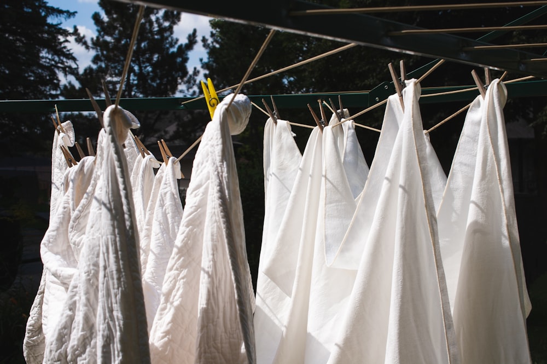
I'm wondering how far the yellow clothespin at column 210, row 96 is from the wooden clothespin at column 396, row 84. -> ~292 mm
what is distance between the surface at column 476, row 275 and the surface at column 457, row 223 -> ~89 mm
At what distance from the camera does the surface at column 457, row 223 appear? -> ~1164 mm
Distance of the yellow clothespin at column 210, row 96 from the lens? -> ~1156 mm
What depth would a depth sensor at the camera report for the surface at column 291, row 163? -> ~1459 mm
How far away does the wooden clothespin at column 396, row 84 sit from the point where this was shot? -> ~1097 mm
